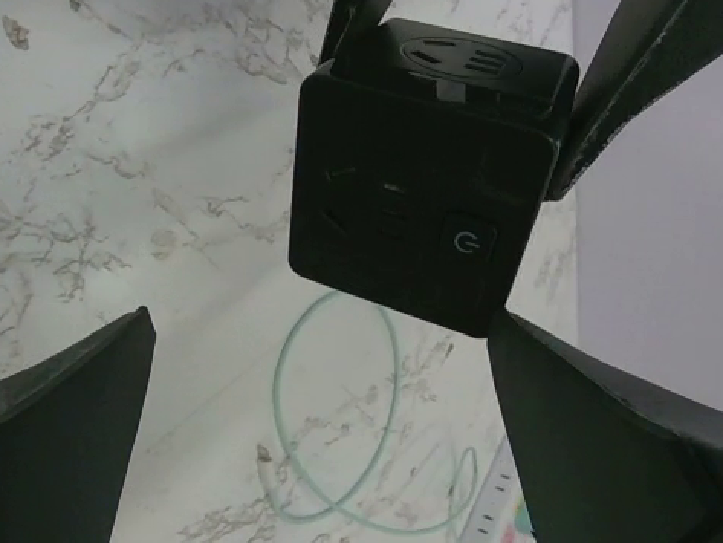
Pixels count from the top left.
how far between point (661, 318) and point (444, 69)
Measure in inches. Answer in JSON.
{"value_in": 26.3}
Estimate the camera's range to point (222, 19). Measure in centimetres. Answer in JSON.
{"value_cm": 24.7}
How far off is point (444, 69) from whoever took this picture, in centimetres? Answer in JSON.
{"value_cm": 14.2}
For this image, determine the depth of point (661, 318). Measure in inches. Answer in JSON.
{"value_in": 28.1}
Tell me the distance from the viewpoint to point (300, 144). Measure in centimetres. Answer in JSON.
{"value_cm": 14.2}
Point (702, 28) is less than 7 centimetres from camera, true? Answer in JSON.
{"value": false}
